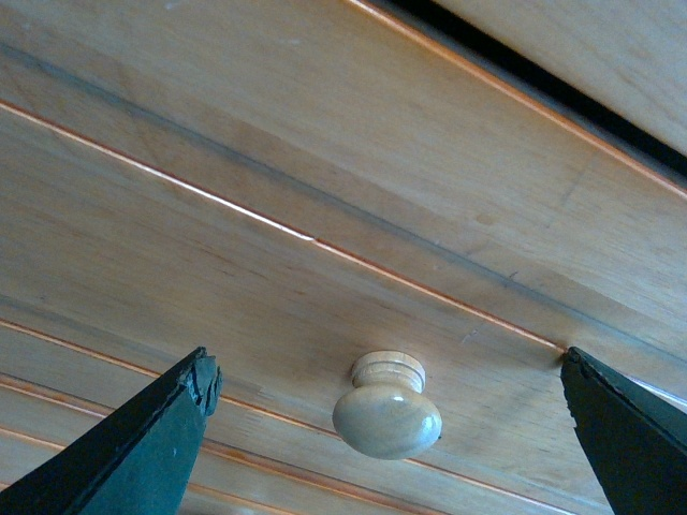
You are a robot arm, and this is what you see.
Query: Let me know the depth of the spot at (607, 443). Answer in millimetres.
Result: The distance from the camera to the spot at (607, 443) is 85mm.
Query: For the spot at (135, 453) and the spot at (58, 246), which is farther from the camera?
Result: From the camera's viewpoint, the farther of the spot at (135, 453) and the spot at (58, 246) is the spot at (58, 246).
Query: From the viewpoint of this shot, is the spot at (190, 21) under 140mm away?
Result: yes
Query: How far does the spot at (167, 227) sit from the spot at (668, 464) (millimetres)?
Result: The estimated distance from the spot at (167, 227) to the spot at (668, 464) is 101mm.
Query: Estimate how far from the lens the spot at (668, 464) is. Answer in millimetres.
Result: From where the picture was taken, the spot at (668, 464) is about 71mm away.
